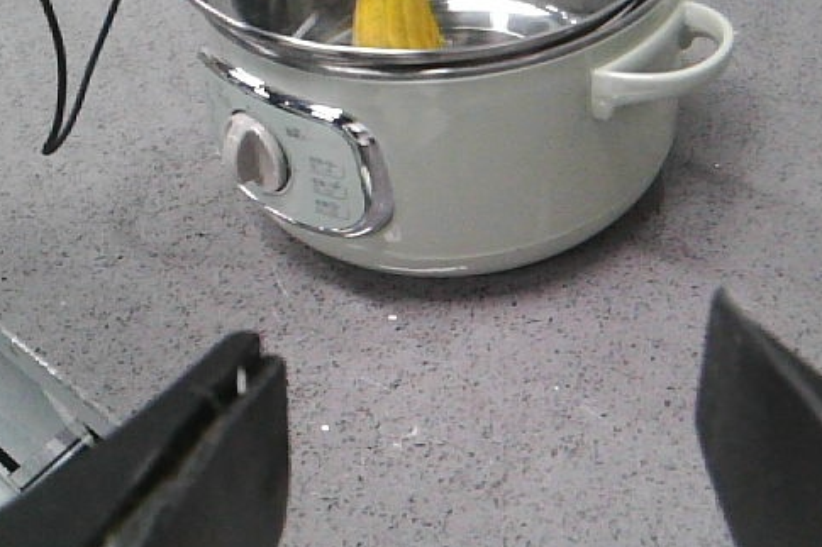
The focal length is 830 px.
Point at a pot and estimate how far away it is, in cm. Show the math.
Pixel: (458, 168)
Opposite edges: (211, 79), (732, 42)
Apparent span = sqrt((732 - 211)**2 + (79 - 42)**2) = 522 px
True span ~ 22.6 cm
Depth = focal length * true span / apparent span = 830 * 22.6 / 522 = 35.9 cm
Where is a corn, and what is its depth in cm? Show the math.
Pixel: (395, 12)
Opposite edges: (355, 5), (431, 5)
Apparent span = 431 - 355 = 76 px
True span ~ 4.2 cm
Depth = focal length * true span / apparent span = 830 * 4.2 / 76 = 45.9 cm
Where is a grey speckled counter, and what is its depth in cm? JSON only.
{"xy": [527, 364], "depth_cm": 37.9}
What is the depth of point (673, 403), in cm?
35.9
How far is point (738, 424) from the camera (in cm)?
10.0
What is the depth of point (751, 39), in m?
0.57
